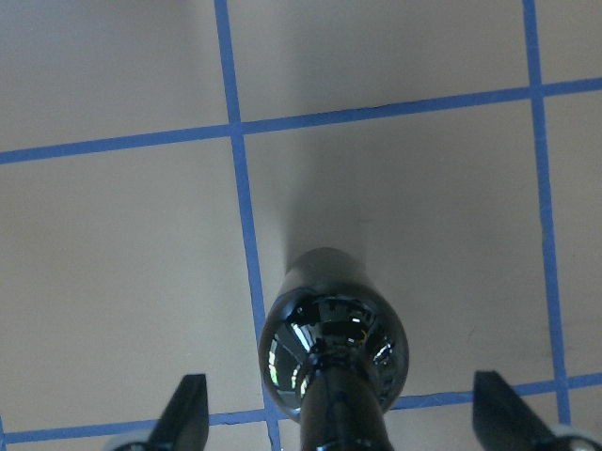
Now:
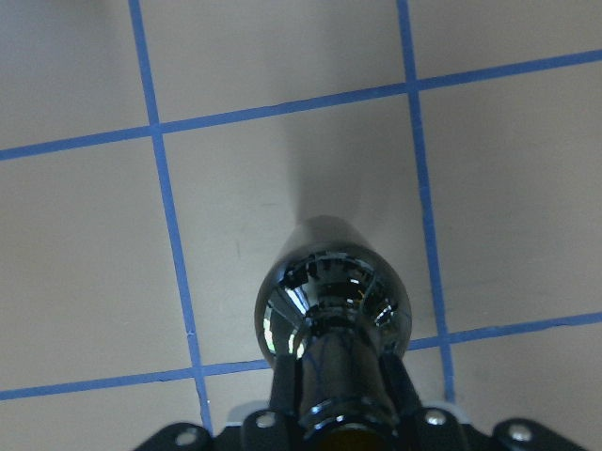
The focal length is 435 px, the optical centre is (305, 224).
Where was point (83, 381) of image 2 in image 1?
[132, 422]
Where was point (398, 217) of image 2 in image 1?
[514, 240]
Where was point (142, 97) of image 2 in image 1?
[223, 92]
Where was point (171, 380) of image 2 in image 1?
[238, 423]
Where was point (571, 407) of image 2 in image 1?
out of view
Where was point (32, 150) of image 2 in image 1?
[90, 149]
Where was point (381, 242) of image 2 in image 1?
[493, 269]
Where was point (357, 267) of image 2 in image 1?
moved
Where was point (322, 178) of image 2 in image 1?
[427, 192]
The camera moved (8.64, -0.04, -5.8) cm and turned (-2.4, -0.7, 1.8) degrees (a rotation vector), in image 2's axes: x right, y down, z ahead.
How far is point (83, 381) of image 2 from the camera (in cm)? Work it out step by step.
Match in image 1: (132, 422)
Lens distortion: small
Corrected for the turn = (132, 422) rotated by (2.4, 0.7, -1.8) degrees = (147, 405)
Shift in x = 147 - 83 = 64 px
Pixels from centre = 147 - 305 = -158 px
Depth = (focal length * move right - pixels from centre * move ahead) / shift = (435 * 8.64 - (-158) * (-5.8)) / 64 = (3758.4 - 916.4) / 64 = 2842 / 64 = 44.4 cm
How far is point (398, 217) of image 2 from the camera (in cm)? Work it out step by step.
Match in image 1: (514, 240)
Lens distortion: small
Corrected for the turn = (514, 240) rotated by (2.4, 0.7, -1.8) degrees = (521, 215)
Shift in x = 521 - 398 = 123 px
Pixels from centre = 521 - 305 = 216 px
Depth = (focal length * move right - pixels from centre * move ahead) / shift = (435 * 8.64 - 216 * (-5.8)) / 123 = (3758.4 - (-1252.8)) / 123 = 5011.2 / 123 = 40.7 cm
